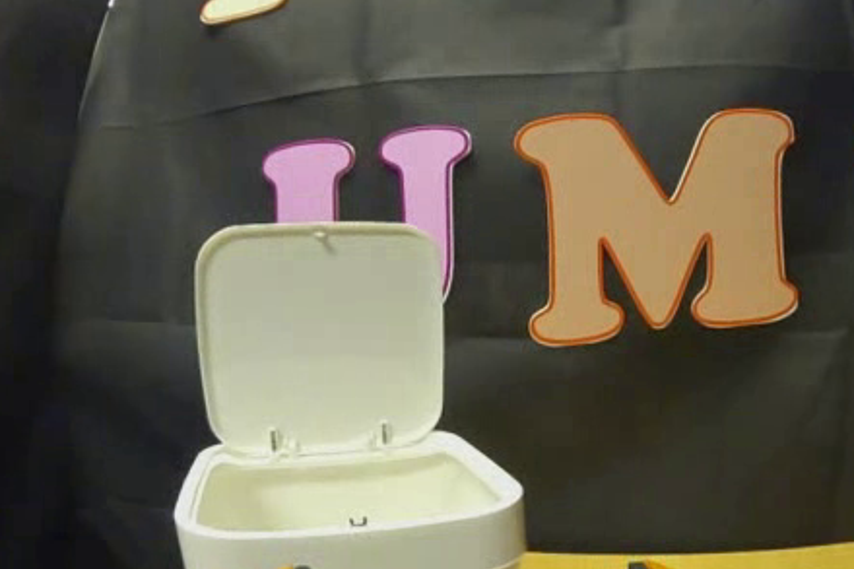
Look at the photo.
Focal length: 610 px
Could you tell me the width of the lid @ [319, 292] (mm)? No need to be exact.
182

